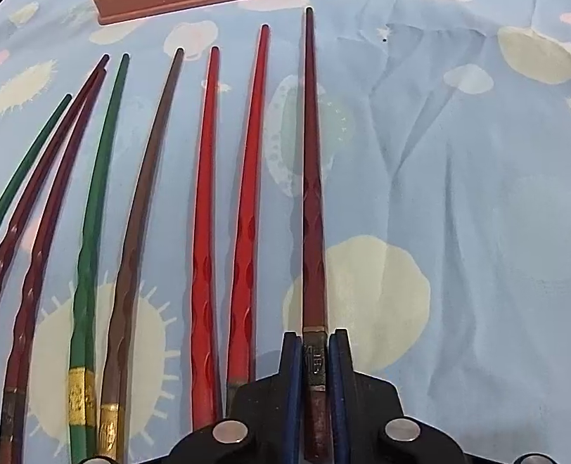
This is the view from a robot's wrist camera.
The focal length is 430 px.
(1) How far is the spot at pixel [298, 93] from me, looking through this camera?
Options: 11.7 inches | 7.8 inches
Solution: 7.8 inches
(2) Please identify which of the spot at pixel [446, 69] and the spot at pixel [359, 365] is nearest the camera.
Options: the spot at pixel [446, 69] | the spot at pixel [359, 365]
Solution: the spot at pixel [359, 365]
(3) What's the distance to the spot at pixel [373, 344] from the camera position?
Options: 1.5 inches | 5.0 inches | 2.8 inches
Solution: 5.0 inches
